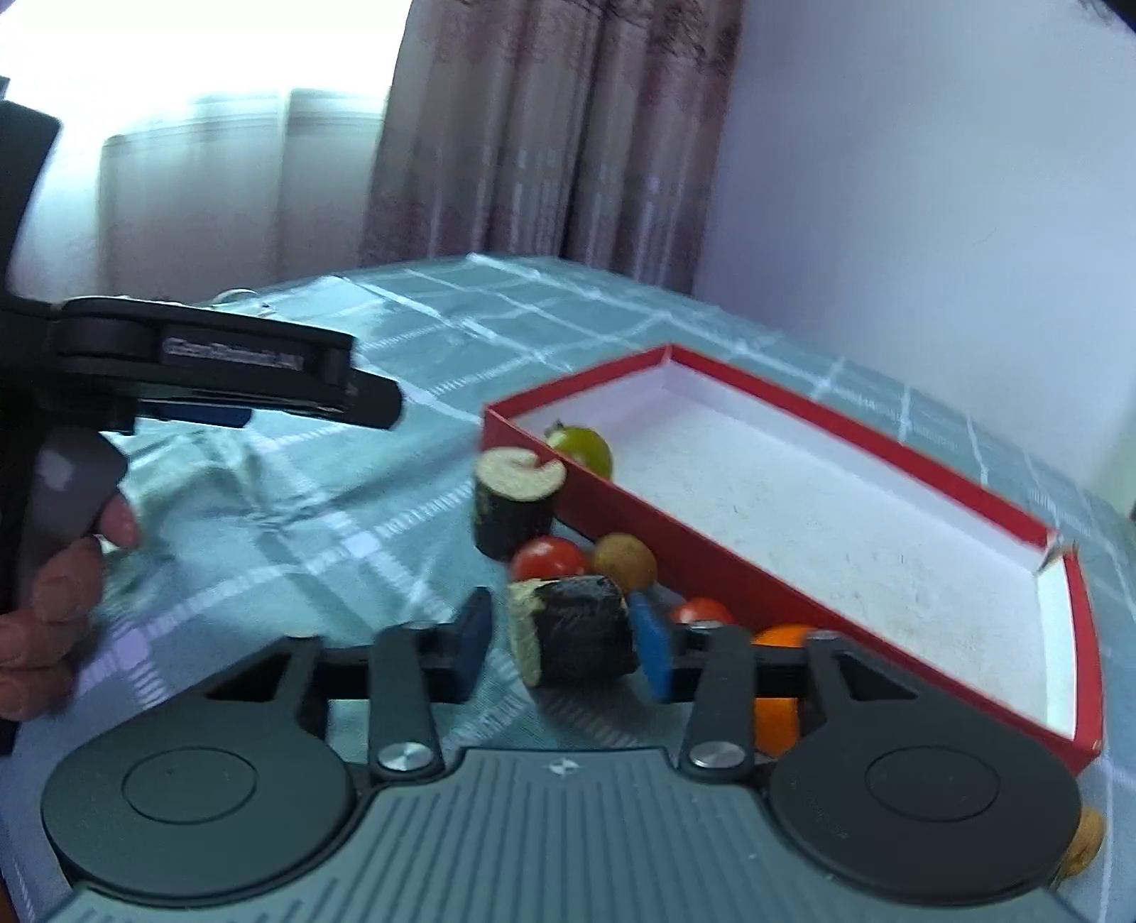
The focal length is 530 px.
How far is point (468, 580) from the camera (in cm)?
19.6
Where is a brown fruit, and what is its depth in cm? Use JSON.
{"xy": [625, 560], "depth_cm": 18.9}
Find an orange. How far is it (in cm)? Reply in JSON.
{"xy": [777, 723], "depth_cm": 12.7}
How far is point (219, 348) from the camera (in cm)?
10.2
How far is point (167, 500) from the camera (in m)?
0.189
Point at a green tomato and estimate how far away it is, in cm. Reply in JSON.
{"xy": [583, 449], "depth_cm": 23.2}
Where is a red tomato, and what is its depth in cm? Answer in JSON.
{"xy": [548, 558], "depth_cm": 18.2}
